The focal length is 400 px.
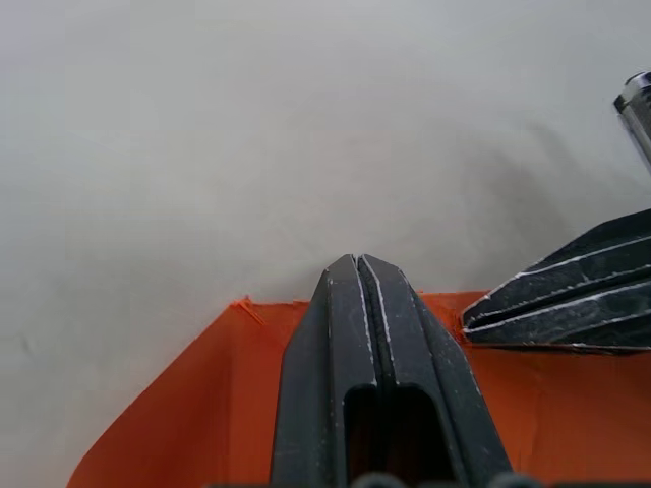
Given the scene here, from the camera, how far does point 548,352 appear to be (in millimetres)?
95

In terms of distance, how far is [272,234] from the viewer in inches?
4.30

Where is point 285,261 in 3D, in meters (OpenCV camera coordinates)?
(-0.011, 0.005, 0.107)

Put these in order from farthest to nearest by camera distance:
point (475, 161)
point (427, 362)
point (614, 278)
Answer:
point (475, 161)
point (614, 278)
point (427, 362)

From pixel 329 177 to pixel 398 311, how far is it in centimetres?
6.4

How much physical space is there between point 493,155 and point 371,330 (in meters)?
0.105

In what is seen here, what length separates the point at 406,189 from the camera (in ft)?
0.420

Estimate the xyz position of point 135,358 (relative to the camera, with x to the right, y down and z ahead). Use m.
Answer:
(-0.042, 0.025, 0.087)

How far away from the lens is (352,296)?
0.237 ft

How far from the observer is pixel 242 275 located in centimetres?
10.2

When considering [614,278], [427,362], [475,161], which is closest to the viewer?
[427,362]

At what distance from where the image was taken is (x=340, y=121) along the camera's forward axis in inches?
5.29

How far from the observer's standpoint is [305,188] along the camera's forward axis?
0.119 m

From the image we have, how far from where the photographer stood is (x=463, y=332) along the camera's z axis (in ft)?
0.323

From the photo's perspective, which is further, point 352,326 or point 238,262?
point 238,262

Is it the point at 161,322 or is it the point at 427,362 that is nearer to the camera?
the point at 427,362

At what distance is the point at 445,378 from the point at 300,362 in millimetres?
22

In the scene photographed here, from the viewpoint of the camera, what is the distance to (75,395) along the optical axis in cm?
8.2

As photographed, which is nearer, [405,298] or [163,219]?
[405,298]

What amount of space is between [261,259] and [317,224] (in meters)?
0.020

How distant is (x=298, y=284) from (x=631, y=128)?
105 mm

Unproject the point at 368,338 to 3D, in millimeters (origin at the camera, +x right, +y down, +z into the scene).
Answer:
(7, 15, 64)
